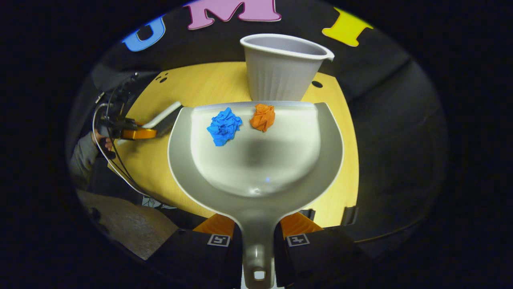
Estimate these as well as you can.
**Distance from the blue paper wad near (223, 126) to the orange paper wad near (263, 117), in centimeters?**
Around 5.5 centimeters.

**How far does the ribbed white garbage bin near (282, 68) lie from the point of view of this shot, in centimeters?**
Looks like 19.5 centimeters.

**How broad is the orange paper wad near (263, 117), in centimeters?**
3.0 centimeters wide.

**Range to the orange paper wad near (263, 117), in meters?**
I'd say 0.164 meters.

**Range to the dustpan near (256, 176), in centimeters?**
Close to 15.5 centimeters.

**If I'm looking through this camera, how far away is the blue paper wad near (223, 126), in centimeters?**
Close to 16.8 centimeters.

